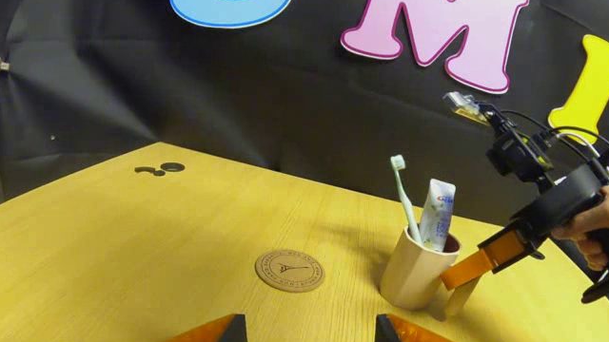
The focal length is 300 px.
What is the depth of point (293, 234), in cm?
48.1
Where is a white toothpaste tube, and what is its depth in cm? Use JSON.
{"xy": [440, 215], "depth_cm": 34.0}
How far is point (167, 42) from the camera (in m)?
0.567
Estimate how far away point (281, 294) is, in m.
0.335
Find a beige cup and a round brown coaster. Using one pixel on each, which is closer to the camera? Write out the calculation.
Beige cup: at (414, 275), depth ≈ 32.9 cm
Round brown coaster: at (289, 270), depth ≈ 38.3 cm
Depths: 32.9 < 38.3
Answer: beige cup
